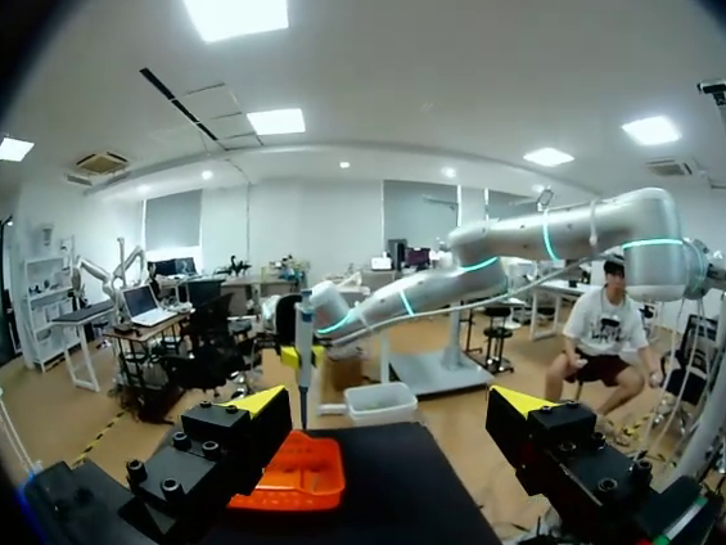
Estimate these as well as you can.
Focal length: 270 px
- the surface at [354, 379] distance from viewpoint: 2.23 metres
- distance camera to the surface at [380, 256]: 5.24 metres
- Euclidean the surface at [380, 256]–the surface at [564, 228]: 4.88 metres
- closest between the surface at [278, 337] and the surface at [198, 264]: the surface at [278, 337]
